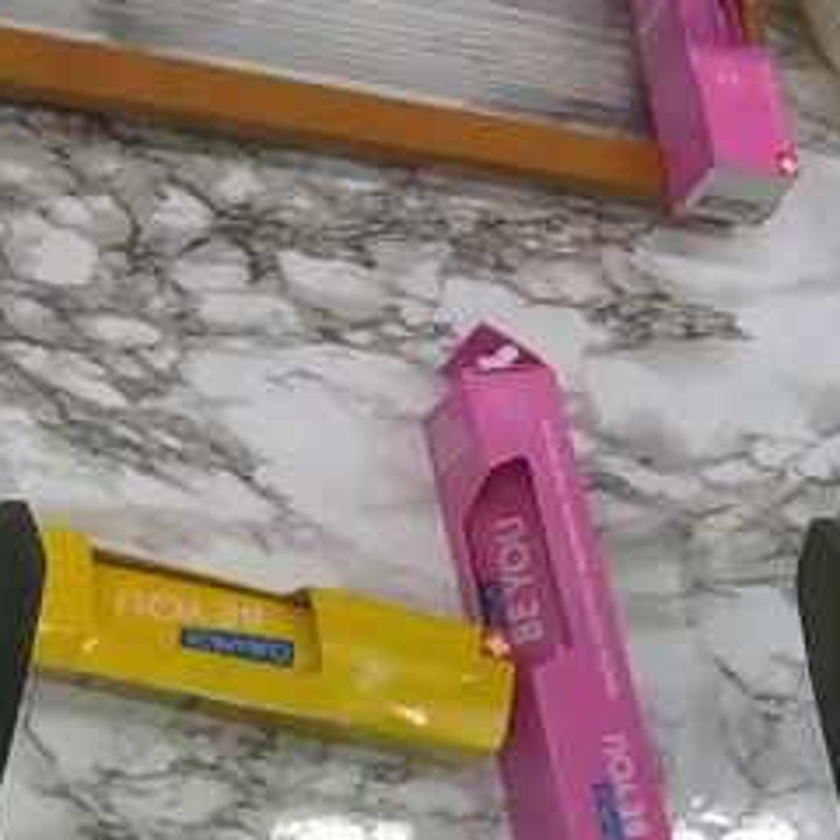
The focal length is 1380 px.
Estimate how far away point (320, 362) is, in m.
0.457
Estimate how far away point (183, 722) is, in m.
0.389
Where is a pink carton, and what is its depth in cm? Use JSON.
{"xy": [589, 820], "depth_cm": 38.2}
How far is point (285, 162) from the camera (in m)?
0.486
